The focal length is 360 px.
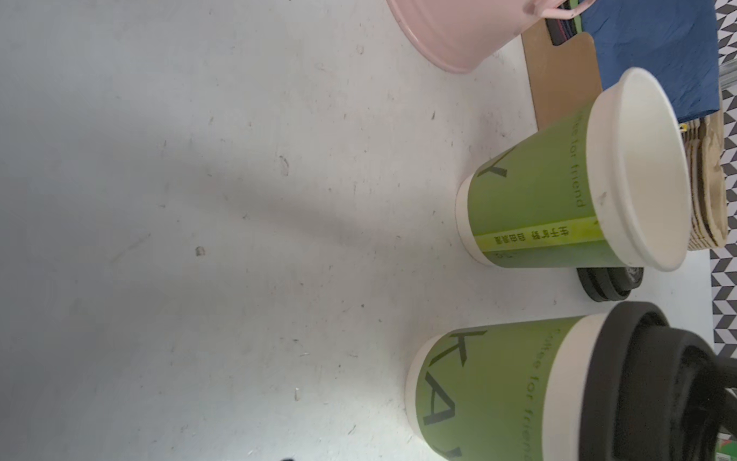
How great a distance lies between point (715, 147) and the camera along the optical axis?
13.93 inches

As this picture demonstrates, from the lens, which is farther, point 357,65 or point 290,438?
point 357,65

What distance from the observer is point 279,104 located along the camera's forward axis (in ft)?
0.599

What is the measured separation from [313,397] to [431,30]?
197 mm

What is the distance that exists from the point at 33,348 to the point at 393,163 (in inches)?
6.26

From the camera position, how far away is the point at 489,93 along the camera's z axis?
27.2 centimetres

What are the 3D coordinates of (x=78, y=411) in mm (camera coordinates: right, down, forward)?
(-90, 54, 129)

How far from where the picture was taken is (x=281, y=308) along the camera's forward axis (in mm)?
166

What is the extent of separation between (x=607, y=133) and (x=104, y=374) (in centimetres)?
20.8

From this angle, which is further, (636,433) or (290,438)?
(290,438)

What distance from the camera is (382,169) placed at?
0.207m

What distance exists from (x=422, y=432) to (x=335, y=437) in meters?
0.045

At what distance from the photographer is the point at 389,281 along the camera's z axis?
0.646 ft

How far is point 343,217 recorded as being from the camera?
189mm

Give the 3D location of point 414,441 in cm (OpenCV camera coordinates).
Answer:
(2.5, 10.8, 18.8)

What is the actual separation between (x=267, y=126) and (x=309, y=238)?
1.97 inches

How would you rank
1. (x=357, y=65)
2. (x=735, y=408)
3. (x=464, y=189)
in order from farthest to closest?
(x=464, y=189) > (x=357, y=65) > (x=735, y=408)

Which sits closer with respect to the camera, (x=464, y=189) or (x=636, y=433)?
(x=636, y=433)

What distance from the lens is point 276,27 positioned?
18.8cm

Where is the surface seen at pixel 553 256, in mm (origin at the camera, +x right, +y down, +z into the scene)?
(103, 14, 184)

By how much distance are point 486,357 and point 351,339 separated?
0.067 meters

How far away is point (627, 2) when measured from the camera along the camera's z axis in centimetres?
27.2

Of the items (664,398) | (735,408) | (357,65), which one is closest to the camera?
(664,398)
